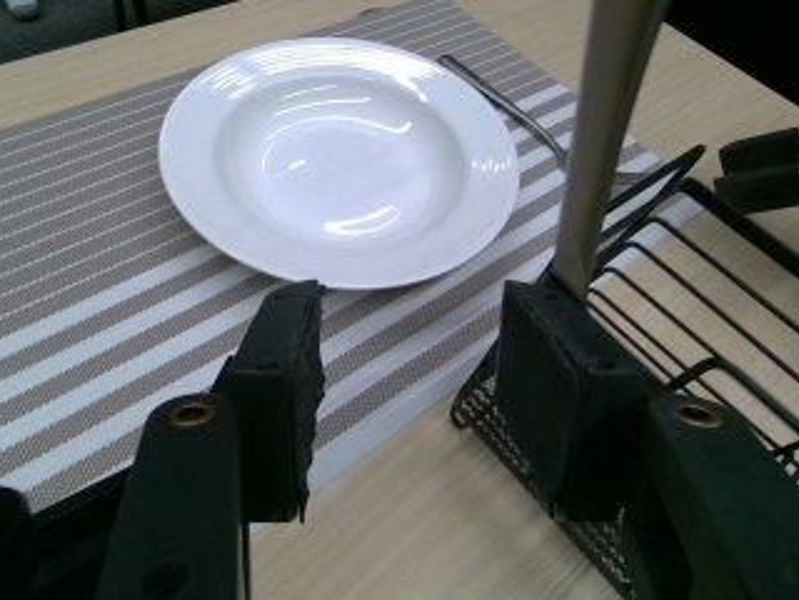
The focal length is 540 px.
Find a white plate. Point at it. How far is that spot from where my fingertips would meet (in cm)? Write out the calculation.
Where the fingertips would meet: at (413, 336), depth: about 11.4 cm
White plate: at (338, 151), depth: about 35.4 cm
Forward = object depth - fingertip depth = 35.4 - 11.4 = 24.0 cm
Right of the fingertips: about -2.8 cm
Down from the fingertips: about -10.5 cm
Distance = sqrt(forward^2 + right^2 + down^2) = sqrt(24.0^2 + (-2.8)^2 + (-10.5)^2) = 26.3 cm
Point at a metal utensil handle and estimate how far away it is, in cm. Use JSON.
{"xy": [607, 138], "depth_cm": 11.4}
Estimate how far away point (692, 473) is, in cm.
5.9
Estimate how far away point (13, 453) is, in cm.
23.9
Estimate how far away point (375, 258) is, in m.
0.284
